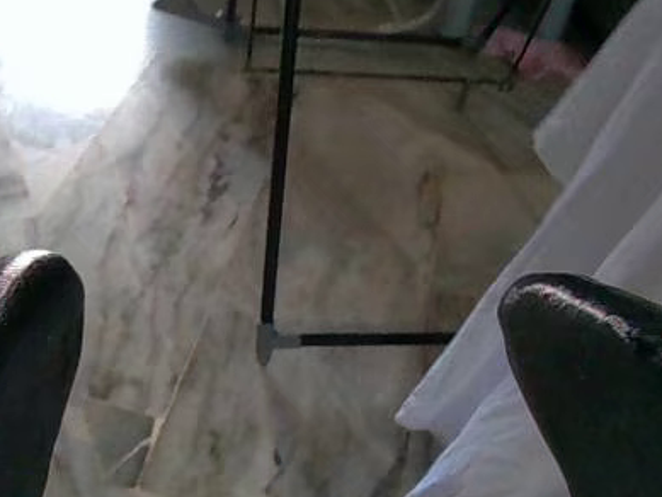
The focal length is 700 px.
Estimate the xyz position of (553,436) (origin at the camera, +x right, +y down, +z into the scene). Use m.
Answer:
(0.029, 0.025, 0.094)

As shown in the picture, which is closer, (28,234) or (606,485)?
(606,485)

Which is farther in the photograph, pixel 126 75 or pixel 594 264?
pixel 126 75

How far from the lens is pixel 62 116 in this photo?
3.843 feet

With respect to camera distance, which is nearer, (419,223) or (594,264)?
(594,264)

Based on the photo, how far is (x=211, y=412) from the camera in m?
0.86

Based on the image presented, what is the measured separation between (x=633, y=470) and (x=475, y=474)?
631 mm

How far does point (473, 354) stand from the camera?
2.556 feet

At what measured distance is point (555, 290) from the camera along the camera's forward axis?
0.323ft

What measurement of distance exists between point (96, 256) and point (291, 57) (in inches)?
17.18

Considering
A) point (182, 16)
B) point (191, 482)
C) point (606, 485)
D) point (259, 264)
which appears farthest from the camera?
point (182, 16)

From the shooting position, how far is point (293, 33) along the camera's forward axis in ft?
2.43

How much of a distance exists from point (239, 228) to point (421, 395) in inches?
15.28

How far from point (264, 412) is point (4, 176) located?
567mm

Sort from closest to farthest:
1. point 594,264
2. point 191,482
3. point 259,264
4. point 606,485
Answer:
point 606,485, point 594,264, point 191,482, point 259,264

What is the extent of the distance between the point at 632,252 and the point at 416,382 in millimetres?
521

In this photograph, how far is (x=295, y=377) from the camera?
3.021 ft

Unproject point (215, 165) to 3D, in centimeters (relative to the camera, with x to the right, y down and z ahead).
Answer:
(-19.4, -13.9, 116.0)

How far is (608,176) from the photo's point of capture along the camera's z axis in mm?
537

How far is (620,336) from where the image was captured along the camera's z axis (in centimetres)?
8.4

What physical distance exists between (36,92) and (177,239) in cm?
43.1

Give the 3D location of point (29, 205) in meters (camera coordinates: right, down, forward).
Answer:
(-0.459, -0.066, 1.020)

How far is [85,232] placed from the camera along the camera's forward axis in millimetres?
1006
